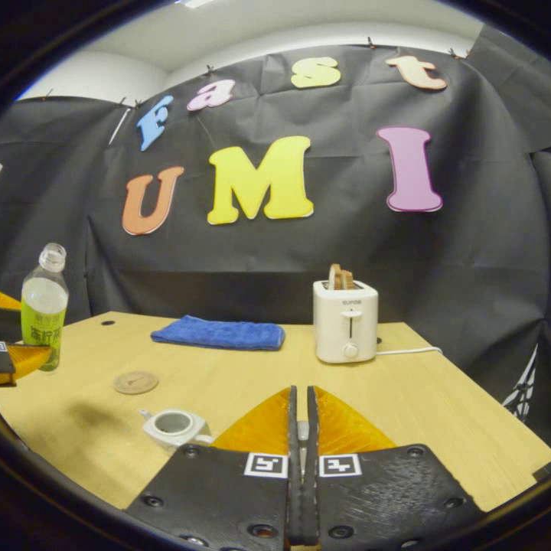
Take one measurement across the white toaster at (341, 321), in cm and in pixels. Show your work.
Physical size ~ 12.5 cm
Opposite edges: (314, 321), (376, 321)
Size in the image = 376 - 314 = 62 px
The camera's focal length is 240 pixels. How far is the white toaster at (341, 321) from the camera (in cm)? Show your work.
Distance = focal length * physical size / size in the image = 240 * 12.5 / 62 = 48.4 cm
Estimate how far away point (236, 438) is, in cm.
7.9
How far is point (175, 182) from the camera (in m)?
0.749
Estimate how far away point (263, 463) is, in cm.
6.0
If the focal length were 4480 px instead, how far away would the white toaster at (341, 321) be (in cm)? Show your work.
Distance = focal length * physical size / size in the image = 4480 * 12.5 / 62 = 903.2 cm
